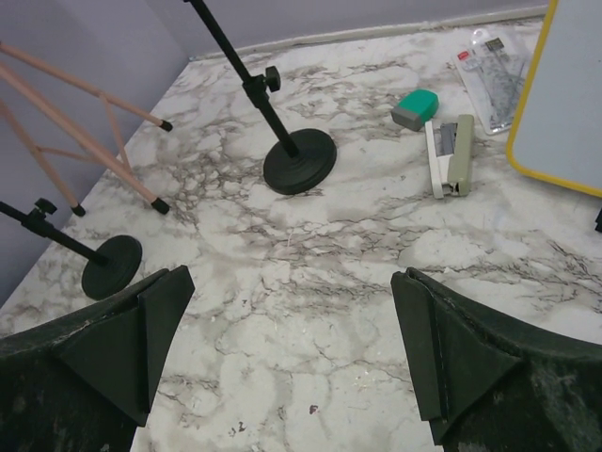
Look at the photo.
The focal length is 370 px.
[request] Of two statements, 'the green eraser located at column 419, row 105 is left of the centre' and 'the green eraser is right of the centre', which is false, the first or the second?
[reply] the first
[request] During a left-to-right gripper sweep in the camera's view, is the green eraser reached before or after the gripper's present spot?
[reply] after
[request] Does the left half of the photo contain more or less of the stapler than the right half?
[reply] less
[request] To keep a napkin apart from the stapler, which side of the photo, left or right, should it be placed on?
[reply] left
